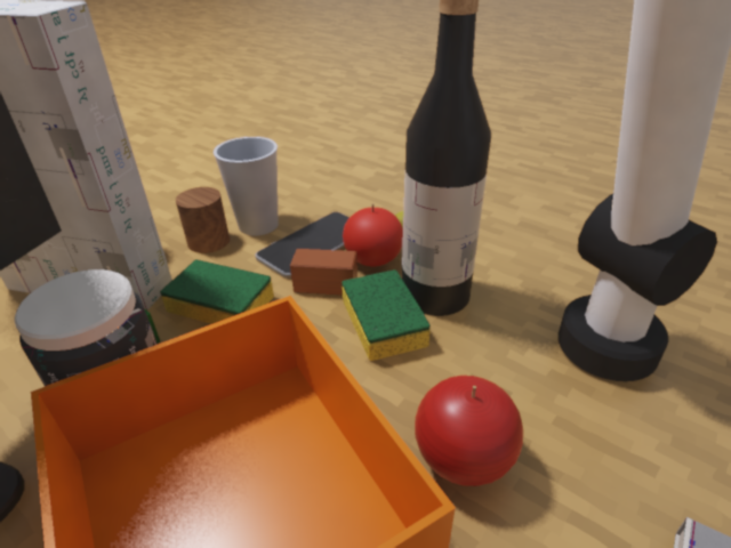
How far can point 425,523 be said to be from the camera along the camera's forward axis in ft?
0.913

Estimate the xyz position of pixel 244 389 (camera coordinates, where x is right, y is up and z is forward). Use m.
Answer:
(-0.108, -0.104, 0.460)

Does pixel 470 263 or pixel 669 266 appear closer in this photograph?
pixel 669 266

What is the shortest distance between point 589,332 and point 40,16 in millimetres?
516

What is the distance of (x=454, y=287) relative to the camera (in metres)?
0.519

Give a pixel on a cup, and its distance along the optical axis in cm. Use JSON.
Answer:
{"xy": [250, 182], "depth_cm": 61.8}

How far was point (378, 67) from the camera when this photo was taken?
1301 mm

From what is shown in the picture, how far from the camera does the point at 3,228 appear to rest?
41.4 centimetres

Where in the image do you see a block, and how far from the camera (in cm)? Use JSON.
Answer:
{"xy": [322, 271], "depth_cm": 55.1}

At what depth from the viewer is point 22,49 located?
39.8 centimetres

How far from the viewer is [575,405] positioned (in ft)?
1.453

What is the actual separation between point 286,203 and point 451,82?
378mm

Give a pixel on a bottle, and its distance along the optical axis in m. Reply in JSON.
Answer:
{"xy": [446, 171], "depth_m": 0.440}

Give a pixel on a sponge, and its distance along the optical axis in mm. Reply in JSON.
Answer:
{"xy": [216, 291], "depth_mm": 533}

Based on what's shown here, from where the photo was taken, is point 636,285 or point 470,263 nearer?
point 636,285

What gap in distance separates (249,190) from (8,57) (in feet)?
0.887

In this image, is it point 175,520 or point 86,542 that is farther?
point 175,520

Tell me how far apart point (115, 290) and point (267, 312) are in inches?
4.63

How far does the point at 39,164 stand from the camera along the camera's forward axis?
46.4cm

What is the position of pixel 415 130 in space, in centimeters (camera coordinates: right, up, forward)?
(4.3, 12.4, 44.2)

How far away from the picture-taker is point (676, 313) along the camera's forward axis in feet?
1.757
